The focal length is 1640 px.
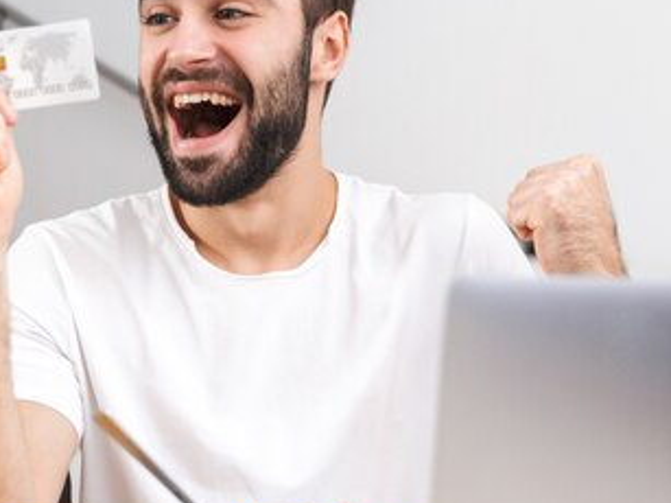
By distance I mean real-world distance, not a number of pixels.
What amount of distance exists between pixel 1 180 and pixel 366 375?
444mm

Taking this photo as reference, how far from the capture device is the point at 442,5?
421 cm

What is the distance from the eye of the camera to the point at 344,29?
7.27 ft

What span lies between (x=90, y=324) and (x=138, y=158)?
2.71 meters

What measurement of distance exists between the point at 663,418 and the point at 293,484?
908mm

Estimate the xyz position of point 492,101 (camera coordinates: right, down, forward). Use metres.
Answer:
(0.40, -0.38, 4.16)

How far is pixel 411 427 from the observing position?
1.76 m

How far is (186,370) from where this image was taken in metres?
1.76

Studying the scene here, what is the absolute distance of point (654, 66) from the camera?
4021mm

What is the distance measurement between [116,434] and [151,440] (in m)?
0.54

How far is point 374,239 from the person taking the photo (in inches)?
74.4

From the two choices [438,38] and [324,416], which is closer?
[324,416]

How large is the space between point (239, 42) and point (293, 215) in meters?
0.24

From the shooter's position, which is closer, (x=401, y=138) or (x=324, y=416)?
(x=324, y=416)

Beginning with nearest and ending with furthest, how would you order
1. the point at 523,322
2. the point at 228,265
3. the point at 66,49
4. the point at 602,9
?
the point at 523,322
the point at 66,49
the point at 228,265
the point at 602,9

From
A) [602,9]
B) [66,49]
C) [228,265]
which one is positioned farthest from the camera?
[602,9]

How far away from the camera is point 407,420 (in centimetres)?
176

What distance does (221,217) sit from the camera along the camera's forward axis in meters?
1.89

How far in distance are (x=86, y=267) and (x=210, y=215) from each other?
16 cm

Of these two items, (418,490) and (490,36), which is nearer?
(418,490)

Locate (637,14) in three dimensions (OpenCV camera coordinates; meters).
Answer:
(0.74, -0.58, 4.04)

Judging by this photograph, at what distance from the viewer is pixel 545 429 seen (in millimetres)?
779

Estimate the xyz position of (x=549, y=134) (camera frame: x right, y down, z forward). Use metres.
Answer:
(0.53, -0.29, 4.09)
